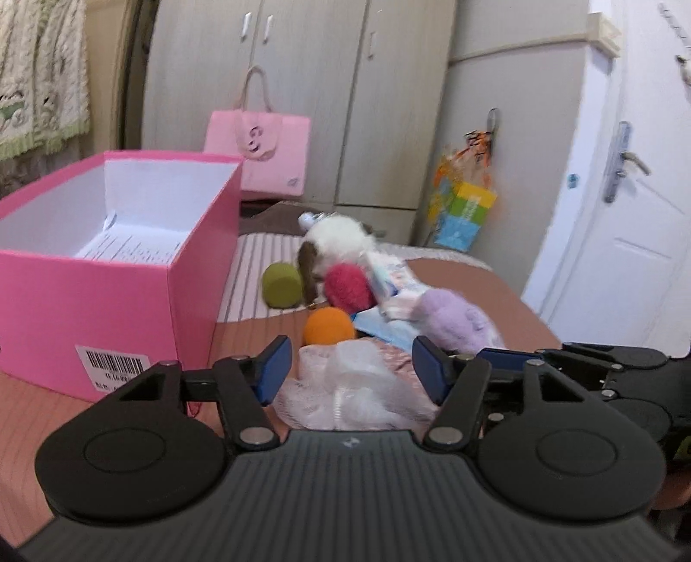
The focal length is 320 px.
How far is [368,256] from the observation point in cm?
30.8

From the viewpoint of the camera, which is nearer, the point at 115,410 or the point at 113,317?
the point at 115,410

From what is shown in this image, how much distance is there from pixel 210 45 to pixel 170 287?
1.01 meters

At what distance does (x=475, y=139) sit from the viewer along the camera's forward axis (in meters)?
0.82

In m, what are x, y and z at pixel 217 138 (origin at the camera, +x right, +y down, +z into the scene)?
(-0.388, -0.376, 0.840)

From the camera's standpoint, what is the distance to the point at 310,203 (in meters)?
1.12

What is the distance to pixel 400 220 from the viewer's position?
1.27 metres

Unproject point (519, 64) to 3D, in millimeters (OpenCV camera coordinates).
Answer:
(476, -564, 677)

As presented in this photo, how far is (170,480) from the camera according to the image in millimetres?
43

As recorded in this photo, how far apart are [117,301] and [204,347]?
9.1cm

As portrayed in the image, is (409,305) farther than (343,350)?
Yes

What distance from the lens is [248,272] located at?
1.113ft

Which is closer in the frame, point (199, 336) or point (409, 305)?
point (199, 336)

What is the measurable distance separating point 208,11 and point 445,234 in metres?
1.01

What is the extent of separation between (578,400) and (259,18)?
3.699 ft

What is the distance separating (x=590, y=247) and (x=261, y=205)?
3.075ft

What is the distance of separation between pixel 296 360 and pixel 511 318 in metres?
0.27

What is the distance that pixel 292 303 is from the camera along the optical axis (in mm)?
290

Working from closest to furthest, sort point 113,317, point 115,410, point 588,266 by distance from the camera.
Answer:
point 115,410, point 113,317, point 588,266

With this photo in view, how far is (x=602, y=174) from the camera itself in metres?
0.58

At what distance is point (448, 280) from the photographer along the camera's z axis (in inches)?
16.35

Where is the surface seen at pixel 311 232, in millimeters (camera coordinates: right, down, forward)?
(-39, -35, 331)

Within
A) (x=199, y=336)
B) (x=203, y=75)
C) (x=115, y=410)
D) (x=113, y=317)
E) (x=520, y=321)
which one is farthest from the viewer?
(x=203, y=75)
